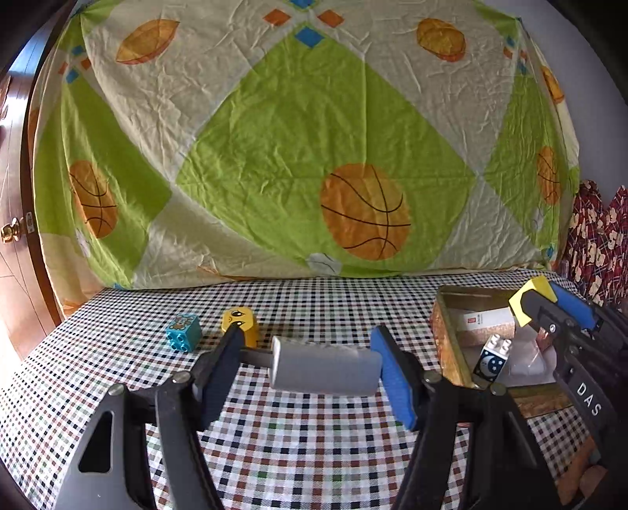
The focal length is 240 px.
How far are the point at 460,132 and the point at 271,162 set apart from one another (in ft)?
1.138

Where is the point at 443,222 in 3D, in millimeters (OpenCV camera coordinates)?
(249, -83, 382)

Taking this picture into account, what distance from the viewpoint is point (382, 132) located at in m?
0.322

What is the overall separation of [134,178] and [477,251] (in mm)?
683

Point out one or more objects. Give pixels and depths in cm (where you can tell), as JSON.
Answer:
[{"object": "white card", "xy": [489, 320], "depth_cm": 22.2}, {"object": "grey block", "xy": [324, 371], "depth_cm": 8.9}, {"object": "checked tablecloth", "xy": [314, 443], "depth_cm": 15.8}, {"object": "blue block", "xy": [183, 332], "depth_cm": 25.3}, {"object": "yellow face block", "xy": [240, 323]}]

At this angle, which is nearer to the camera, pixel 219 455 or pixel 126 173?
pixel 219 455

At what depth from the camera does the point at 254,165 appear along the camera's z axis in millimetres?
330

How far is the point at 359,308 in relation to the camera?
35.7 cm

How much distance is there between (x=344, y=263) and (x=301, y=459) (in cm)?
32.1

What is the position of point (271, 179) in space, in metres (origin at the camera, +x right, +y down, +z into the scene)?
(-0.054, -0.134, 0.341)

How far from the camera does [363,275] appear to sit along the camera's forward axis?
440mm

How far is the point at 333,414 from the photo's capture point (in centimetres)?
18.7

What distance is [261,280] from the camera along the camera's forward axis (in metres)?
0.447

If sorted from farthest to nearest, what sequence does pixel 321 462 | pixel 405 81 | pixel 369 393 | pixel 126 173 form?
pixel 126 173
pixel 405 81
pixel 321 462
pixel 369 393

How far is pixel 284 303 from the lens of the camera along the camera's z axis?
0.375 meters

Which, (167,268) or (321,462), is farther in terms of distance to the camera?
(167,268)

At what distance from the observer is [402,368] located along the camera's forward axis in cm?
8.0

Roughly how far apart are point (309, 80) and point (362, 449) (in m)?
0.455
